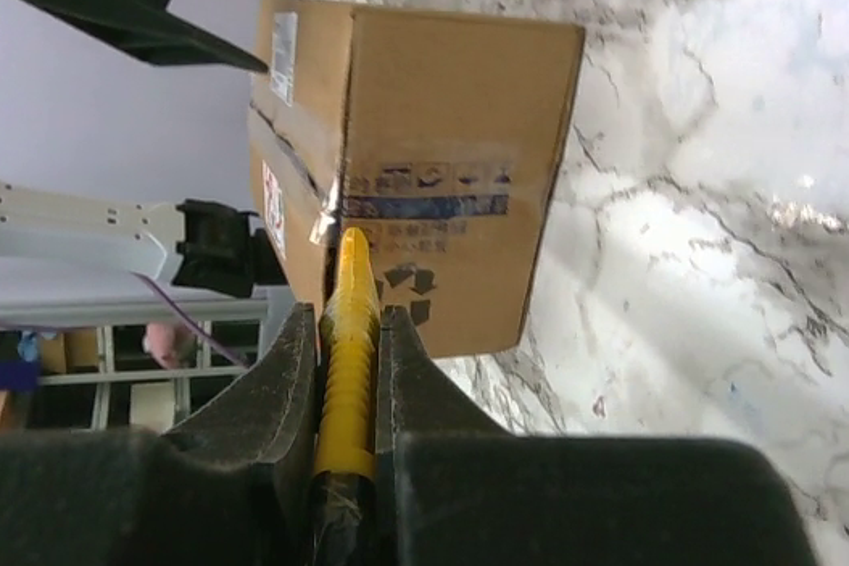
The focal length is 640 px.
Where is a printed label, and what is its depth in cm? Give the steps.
Position in the image: (284, 33)
Edges: (280, 96), (285, 13)
Span in pixels = √((285 − 280)² + (96 − 13)²) = 83 px
Actual span ≈ 4.3 cm
Distance = focal length × actual span ÷ span in pixels = 640 × 4.3 ÷ 83 = 33.2 cm
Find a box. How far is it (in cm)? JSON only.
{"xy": [413, 126], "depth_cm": 23.4}
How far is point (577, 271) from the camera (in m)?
0.253
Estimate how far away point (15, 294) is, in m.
0.875
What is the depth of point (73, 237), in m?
0.551
